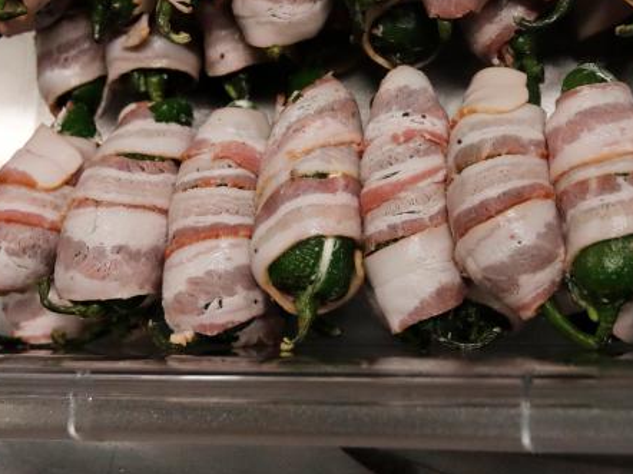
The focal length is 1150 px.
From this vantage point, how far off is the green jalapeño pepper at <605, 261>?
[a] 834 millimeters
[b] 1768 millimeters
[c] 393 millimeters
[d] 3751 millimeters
[c]

